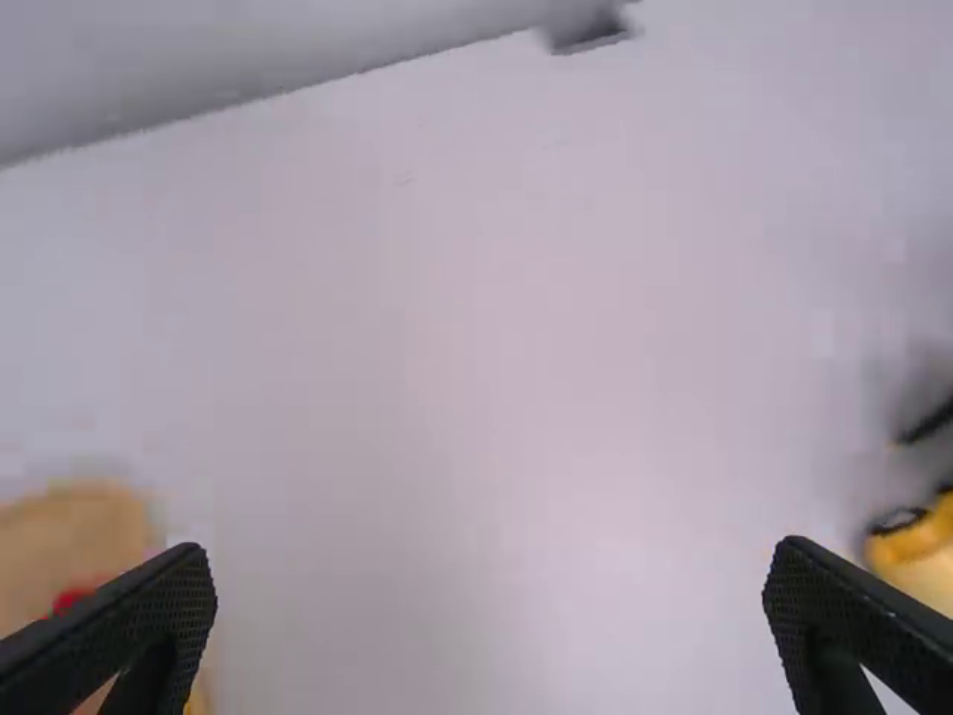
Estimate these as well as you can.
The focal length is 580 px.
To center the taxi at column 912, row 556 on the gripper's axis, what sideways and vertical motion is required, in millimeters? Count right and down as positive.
[+197, +127]
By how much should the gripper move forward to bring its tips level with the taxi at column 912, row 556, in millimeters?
132
